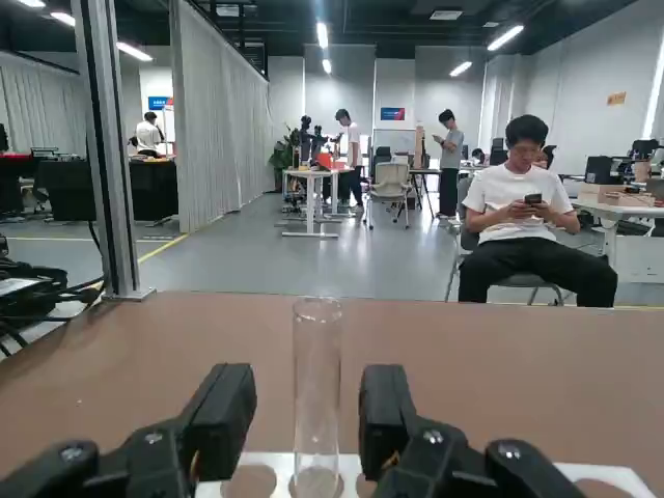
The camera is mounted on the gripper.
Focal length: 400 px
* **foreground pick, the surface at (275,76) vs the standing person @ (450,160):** The standing person @ (450,160)
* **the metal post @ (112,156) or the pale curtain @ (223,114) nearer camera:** The metal post
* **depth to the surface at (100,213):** 2.0 ft
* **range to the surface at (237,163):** 19.9 ft
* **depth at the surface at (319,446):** 0.5 ft
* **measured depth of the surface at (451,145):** 17.7 ft
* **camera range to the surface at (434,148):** 21.3 ft
